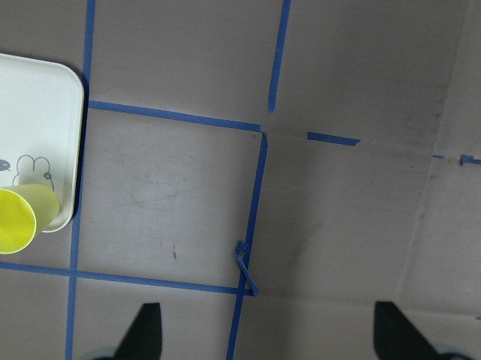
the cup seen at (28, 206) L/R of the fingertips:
left
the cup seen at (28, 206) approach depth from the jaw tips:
0.231 m
